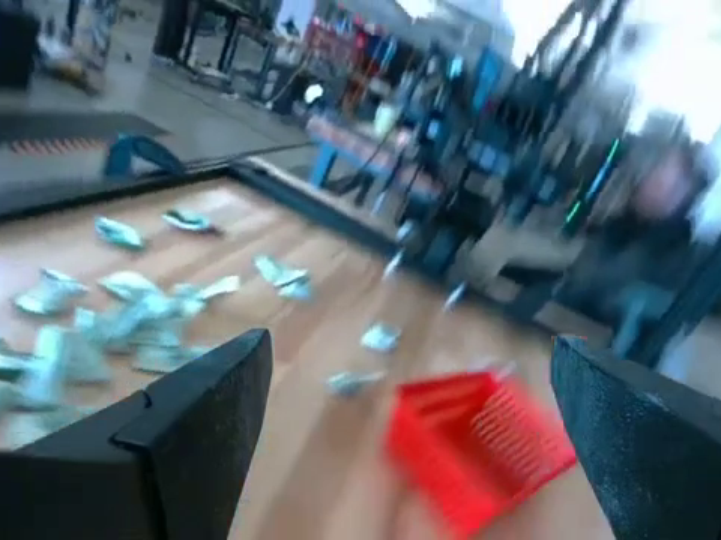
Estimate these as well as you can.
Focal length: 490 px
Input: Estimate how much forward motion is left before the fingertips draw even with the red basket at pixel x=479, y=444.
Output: 28.0 centimeters
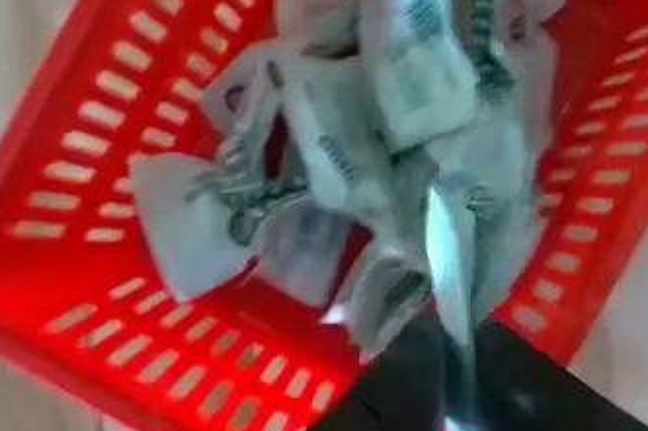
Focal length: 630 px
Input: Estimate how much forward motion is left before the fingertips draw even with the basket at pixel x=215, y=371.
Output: 2.7 centimeters
